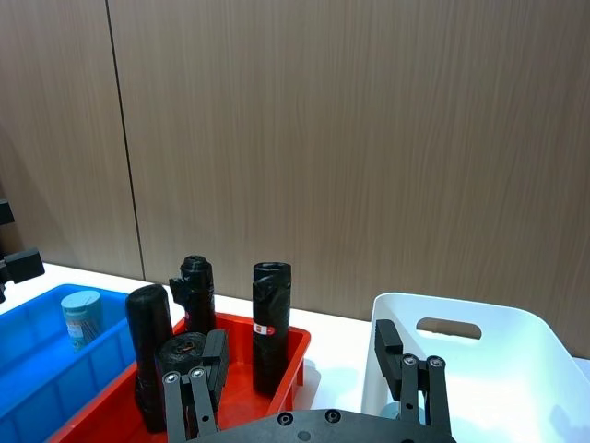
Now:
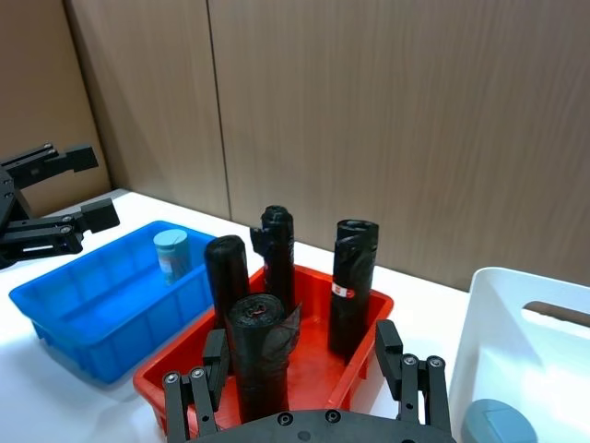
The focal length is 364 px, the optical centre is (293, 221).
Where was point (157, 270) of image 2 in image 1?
[64, 337]
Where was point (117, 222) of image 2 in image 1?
[41, 271]
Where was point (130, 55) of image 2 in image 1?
[30, 119]
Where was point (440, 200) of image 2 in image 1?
[341, 242]
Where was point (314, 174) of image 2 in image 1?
[228, 227]
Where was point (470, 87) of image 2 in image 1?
[353, 147]
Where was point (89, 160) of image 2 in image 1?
[8, 214]
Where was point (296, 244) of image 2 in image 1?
[215, 295]
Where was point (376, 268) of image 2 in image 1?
[291, 308]
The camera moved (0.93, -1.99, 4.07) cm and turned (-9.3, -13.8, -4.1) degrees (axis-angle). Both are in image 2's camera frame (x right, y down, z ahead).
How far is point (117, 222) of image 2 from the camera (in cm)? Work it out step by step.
In image 1: (41, 271)
Lens distortion: small
Without the rotation = (41, 271) rotated by (9.3, 13.8, 4.1) degrees = (154, 196)
Parallax in x = 154 - 117 = 37 px
Pixels from centre = 154 - 293 = -139 px
Depth = (focal length · move right - pixels from centre · move ahead) / parallax = (364 · 0.93 - (-139) · 4.07) / 37 = (338.52 - (-565.73)) / 37 = 904.25 / 37 = 24.4 cm
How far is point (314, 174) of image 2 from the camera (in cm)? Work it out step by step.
In image 1: (228, 227)
Lens distortion: small
Without the rotation = (228, 227) rotated by (9.3, 13.8, 4.1) degrees = (318, 166)
Parallax in y = 166 - 174 = -8 px, too small to triangulate
Estimated depth ≈ 61.0 cm
